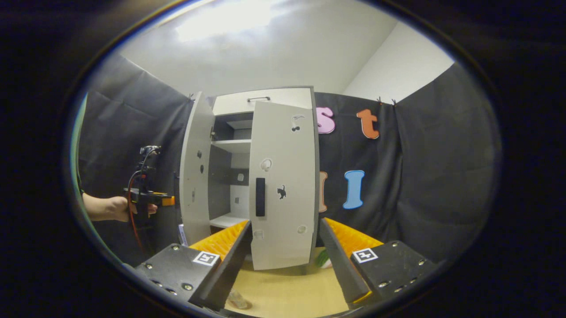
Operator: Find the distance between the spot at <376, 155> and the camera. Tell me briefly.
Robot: Around 36.0 in.
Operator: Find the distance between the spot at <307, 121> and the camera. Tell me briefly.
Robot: Around 22.1 in.
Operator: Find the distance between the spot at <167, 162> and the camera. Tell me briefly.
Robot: Around 29.2 in.
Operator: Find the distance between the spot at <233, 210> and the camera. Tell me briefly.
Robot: Around 33.6 in.
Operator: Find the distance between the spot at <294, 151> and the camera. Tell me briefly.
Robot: Around 21.0 in.
